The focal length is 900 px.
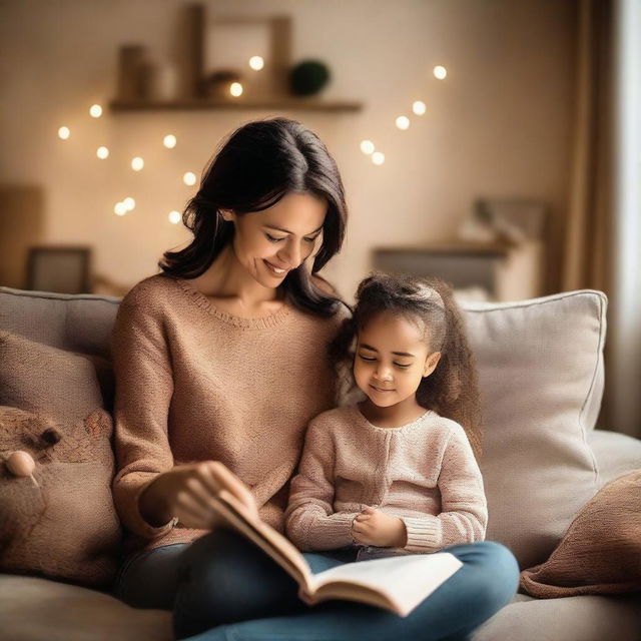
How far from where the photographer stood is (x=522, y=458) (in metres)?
1.64

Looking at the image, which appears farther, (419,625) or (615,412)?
(615,412)

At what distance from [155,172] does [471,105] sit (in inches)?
57.7

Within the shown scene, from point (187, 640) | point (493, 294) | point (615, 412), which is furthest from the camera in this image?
point (493, 294)

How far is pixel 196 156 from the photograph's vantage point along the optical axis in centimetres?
413

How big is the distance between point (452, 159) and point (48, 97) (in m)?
1.90

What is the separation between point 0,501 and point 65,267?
294 cm

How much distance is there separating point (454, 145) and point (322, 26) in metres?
0.80

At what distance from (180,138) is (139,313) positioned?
2.73 meters

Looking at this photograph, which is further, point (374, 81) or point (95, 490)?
point (374, 81)

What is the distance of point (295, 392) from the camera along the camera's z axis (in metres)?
1.61

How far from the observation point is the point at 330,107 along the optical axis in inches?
158

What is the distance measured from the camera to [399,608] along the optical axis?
1.13 m

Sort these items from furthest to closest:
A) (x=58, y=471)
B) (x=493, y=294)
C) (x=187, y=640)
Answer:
(x=493, y=294) > (x=58, y=471) > (x=187, y=640)

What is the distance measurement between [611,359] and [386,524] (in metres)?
2.11

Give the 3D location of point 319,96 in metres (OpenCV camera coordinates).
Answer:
(0.00, -1.01, 4.05)

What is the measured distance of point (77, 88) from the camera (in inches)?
165

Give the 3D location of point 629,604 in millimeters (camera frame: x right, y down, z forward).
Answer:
(471, 432, 1364)

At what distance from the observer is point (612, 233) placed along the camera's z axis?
325cm

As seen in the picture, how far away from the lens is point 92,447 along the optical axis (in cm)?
151

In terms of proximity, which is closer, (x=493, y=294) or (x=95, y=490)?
(x=95, y=490)

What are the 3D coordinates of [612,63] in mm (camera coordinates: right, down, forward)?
(1069, -940, 3279)

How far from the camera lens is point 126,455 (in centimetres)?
148
